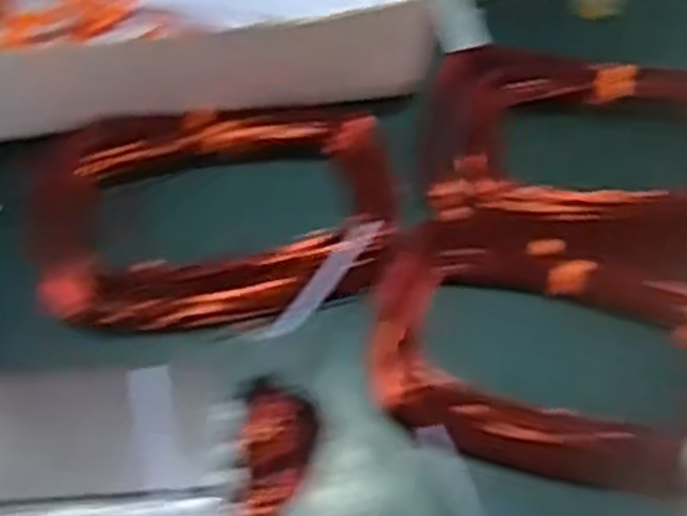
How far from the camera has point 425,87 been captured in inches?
21.14

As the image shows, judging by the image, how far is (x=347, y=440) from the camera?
46.6cm

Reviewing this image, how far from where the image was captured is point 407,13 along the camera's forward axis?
0.52 metres

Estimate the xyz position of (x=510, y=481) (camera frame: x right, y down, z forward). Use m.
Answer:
(0.076, 0.102, 0.450)

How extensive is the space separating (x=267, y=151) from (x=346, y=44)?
0.07 metres

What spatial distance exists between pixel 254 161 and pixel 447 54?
5.03 inches

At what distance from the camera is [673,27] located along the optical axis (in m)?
0.59

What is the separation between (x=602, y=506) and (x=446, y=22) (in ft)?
0.90

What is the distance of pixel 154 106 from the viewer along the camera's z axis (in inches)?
20.73

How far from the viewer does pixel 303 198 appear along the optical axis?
53.3 cm

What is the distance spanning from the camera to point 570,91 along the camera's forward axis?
537 millimetres

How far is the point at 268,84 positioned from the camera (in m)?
0.53

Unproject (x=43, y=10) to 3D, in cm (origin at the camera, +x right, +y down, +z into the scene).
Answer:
(-16.7, -13.7, 52.6)

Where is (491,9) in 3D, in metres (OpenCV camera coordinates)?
(0.087, -0.149, 0.570)

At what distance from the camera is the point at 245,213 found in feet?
1.72

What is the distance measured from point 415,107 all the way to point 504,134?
2.02 inches
